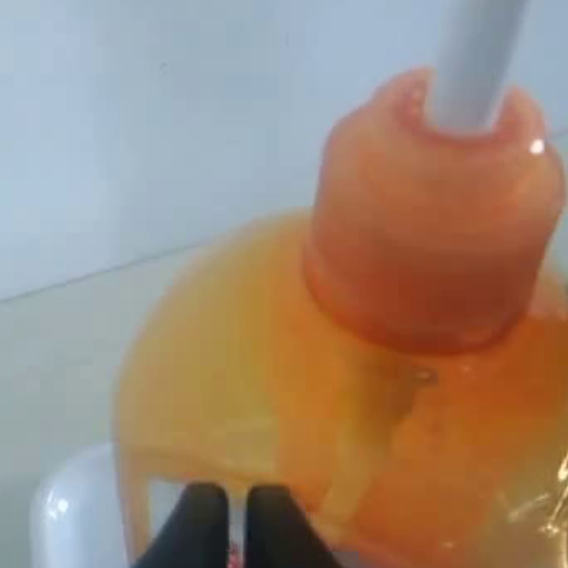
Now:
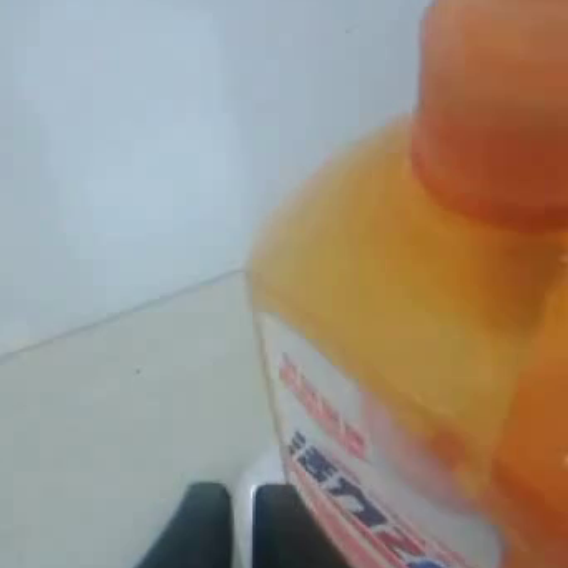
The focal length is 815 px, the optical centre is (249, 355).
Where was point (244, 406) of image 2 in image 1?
[58, 413]
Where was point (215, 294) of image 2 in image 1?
[37, 305]
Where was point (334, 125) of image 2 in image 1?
[150, 148]
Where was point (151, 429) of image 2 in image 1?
out of view
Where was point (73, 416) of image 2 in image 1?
out of view
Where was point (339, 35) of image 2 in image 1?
[150, 64]
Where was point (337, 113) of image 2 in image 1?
[152, 137]
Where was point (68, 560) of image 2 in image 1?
out of view
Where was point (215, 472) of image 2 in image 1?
[23, 478]
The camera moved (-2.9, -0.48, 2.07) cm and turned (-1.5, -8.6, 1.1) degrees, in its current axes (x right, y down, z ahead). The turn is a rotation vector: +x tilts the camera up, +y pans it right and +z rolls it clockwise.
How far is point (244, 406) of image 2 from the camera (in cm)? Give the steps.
Match in image 1: (58, 413)
Lens distortion: small
Without the rotation = (58, 413) rotated by (1.5, 8.6, -1.1) degrees = (185, 393)
Shift in x = 185 - 244 = -59 px
Pixels from centre = 185 - 249 = -64 px
Depth = (focal length · move right - pixels from centre · move ahead) / shift = (815 · (-2.9) - (-64) · 2.07) / (-59) = (-2363.5 - (-132.48)) / (-59) = -2231.02 / (-59) = 37.8 cm
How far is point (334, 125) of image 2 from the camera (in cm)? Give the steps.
Match in image 1: (150, 148)
Lens distortion: small
Without the rotation = (150, 148) rotated by (1.5, 8.6, -1.1) degrees = (268, 127)
Shift in x = 268 - 334 = -66 px
Pixels from centre = 268 - 249 = 19 px
Depth = (focal length · move right - pixels from centre · move ahead) / shift = (815 · (-2.9) - 19 · 2.07) / (-66) = (-2363.5 - 39.33) / (-66) = -2402.83 / (-66) = 36.4 cm
